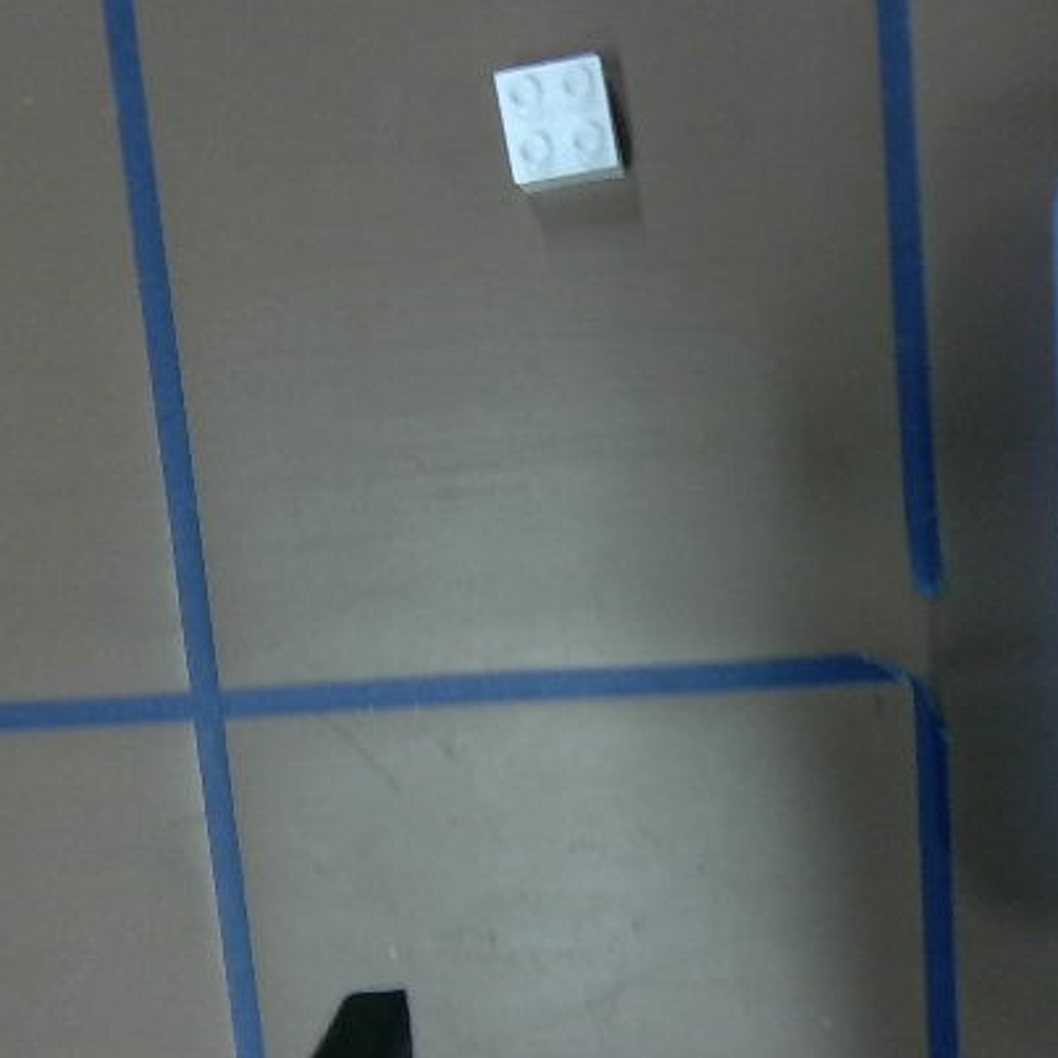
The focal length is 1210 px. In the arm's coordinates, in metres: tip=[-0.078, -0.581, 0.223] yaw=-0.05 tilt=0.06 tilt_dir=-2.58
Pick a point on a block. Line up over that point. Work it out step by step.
Block: pixel (557, 106)
Where the gripper would land: (771, 641)
Offset right in the picture ~ -0.062 m
Offset up in the picture ~ 0.164 m
Picture right, in the arm's axes = (cos(yaw), sin(yaw)) = (cos(-0.05), sin(-0.05)) = (0.999, -0.050)
Picture up, in the arm's axes = (-sin(yaw), cos(yaw)) = (0.050, 0.999)
Move = offset right * picture right + offset up * picture up = -0.062 * (0.999, -0.050) + 0.164 * (0.050, 0.999) = (-0.054, 0.167) m
Goal = tip + move = (-0.078, -0.581) + (-0.054, 0.167) = (-0.132, -0.414) m
Distance to move = sqrt((-0.054)**2 + 0.167**2) = 0.176 m
Already lined up (within 0.02 m)? 0.176 >= 0.02, so no
